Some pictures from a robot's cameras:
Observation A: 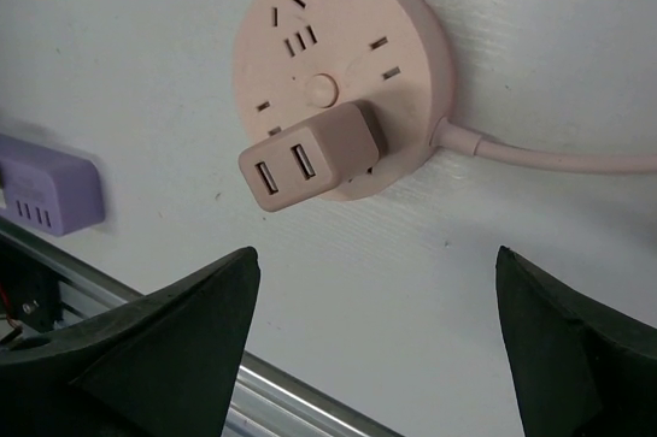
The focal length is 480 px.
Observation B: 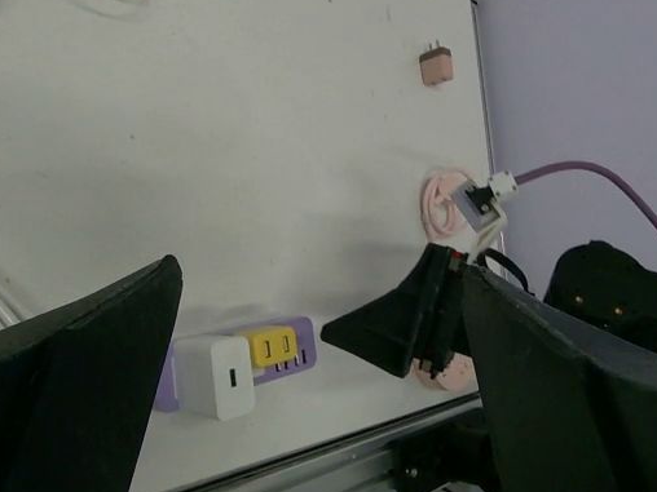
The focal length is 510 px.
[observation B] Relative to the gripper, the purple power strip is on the left.
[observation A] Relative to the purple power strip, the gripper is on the right.
